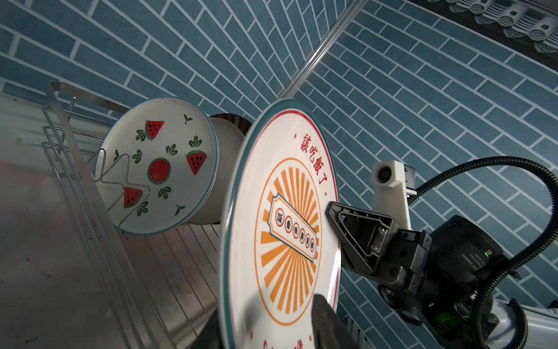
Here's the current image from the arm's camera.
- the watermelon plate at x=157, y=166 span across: 3.7cm
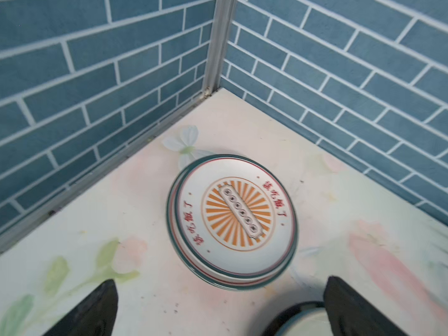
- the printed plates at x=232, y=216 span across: 18.7cm
